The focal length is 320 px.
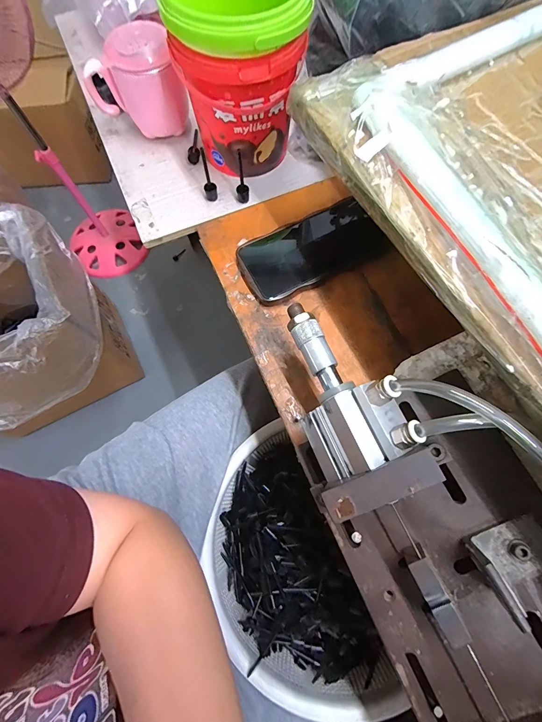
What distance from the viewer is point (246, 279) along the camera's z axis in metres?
0.35

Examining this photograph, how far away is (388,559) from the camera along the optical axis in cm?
24.3

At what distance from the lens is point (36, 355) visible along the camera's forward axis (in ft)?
2.04

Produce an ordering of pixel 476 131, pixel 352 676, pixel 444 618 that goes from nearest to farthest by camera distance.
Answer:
pixel 444 618, pixel 476 131, pixel 352 676

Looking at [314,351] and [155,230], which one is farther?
[155,230]

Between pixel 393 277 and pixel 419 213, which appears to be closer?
pixel 419 213

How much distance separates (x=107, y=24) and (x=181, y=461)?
0.52 m

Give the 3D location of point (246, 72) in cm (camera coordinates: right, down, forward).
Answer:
(-2.3, -26.1, 29.2)

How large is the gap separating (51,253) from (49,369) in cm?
25.7

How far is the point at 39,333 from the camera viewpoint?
61.5 centimetres

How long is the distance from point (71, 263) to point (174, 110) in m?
0.50

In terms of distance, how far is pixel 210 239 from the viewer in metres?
0.37

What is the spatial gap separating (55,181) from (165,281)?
772 millimetres

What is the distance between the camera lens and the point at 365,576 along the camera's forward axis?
24.6 centimetres

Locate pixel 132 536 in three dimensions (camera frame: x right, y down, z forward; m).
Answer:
(-0.089, 0.113, 0.207)

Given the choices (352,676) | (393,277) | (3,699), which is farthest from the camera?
(352,676)

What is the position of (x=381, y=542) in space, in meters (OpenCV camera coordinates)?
(0.085, 0.139, 0.247)

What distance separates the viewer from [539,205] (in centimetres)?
21.3

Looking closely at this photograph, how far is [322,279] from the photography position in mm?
346

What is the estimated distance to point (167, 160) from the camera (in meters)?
0.42

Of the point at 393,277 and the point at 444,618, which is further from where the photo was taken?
the point at 393,277

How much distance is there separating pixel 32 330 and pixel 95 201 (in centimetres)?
109.9

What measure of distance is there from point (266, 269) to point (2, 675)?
339 millimetres
